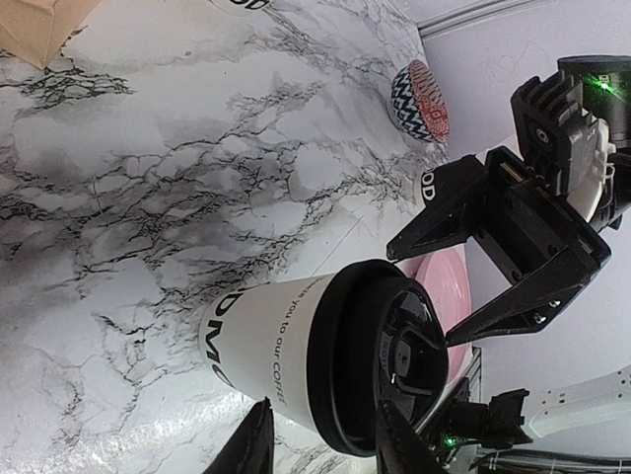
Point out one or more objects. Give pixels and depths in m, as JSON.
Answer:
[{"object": "cup", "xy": [281, 346], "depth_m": 0.126}]

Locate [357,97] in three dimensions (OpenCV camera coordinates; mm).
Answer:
(41, -168, 356)

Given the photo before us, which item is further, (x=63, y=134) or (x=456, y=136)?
(x=456, y=136)

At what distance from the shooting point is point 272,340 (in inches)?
5.20

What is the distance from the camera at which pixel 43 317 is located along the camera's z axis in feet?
0.405

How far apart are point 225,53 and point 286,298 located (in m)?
0.197

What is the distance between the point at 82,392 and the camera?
132mm

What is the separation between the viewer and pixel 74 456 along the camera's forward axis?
0.389 ft

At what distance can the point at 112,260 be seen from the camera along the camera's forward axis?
0.156 m

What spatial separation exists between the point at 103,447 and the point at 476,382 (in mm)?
691

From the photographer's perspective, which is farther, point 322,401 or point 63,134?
point 63,134

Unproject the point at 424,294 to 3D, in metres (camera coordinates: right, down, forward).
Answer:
(0.046, 0.023, 0.143)

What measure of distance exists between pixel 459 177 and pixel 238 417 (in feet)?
0.696

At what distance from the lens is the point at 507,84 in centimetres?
55.5

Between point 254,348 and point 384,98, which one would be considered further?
point 384,98

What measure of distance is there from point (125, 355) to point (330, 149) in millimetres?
245

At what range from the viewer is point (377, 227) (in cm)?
35.6

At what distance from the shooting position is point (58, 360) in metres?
0.126
